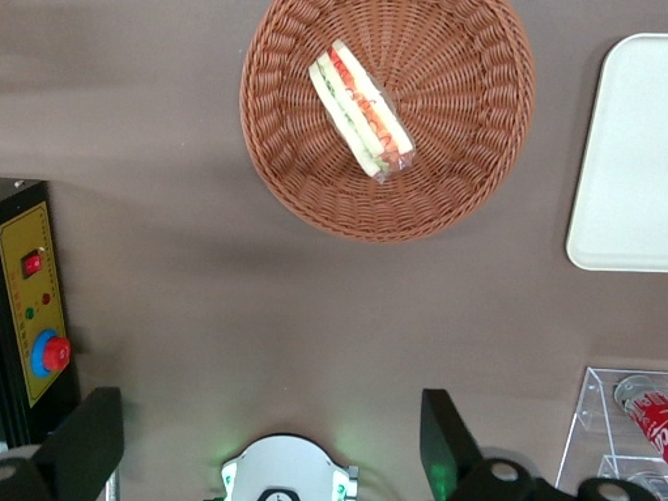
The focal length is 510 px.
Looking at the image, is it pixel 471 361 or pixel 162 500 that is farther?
pixel 162 500

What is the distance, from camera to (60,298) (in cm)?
65.8

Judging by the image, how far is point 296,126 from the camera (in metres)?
0.556

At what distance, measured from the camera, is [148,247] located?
629mm

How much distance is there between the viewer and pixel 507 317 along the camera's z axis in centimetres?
65.8

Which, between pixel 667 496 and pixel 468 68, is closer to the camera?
pixel 468 68

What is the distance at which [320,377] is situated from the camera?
0.700m

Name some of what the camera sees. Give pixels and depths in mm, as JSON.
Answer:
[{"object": "cream rectangular tray", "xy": [662, 162], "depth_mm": 578}, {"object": "sandwich", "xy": [360, 111], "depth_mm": 472}, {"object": "round reddish-brown wicker basket", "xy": [284, 162], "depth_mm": 553}]

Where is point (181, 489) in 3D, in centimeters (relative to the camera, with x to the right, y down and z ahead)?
(-23.8, 37.0, 78.5)

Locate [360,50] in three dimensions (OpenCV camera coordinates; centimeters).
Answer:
(2.7, -20.9, 52.3)

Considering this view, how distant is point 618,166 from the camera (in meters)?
0.580

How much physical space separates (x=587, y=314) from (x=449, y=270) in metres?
0.189

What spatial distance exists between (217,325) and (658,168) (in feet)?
1.841

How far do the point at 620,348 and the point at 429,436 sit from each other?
0.640 m

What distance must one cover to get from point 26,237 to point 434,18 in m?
0.504

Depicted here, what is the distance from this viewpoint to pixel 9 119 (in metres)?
0.569

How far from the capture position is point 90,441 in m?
0.126

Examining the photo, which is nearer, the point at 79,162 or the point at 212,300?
the point at 79,162
